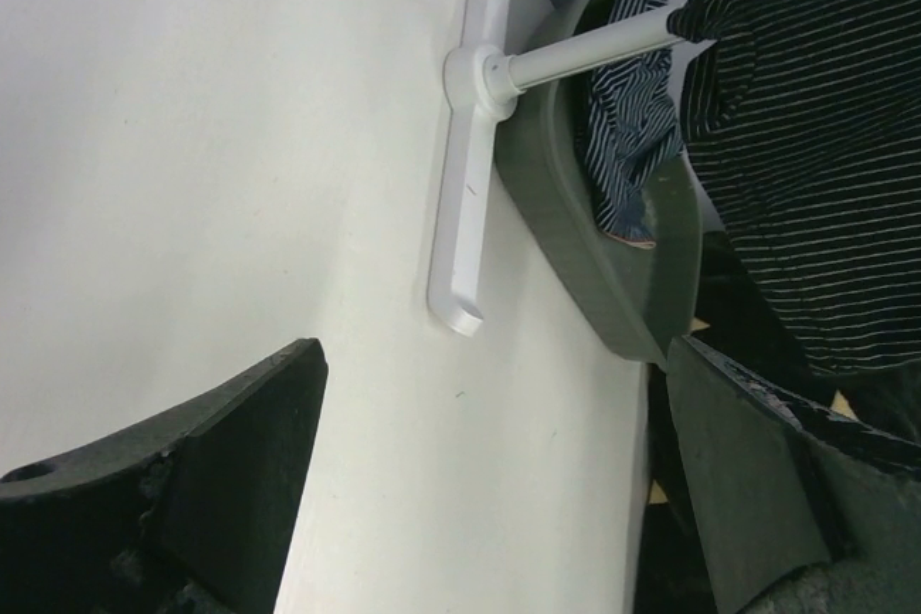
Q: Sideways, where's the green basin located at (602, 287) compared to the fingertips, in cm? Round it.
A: 9 to the right
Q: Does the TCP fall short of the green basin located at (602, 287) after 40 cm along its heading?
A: No
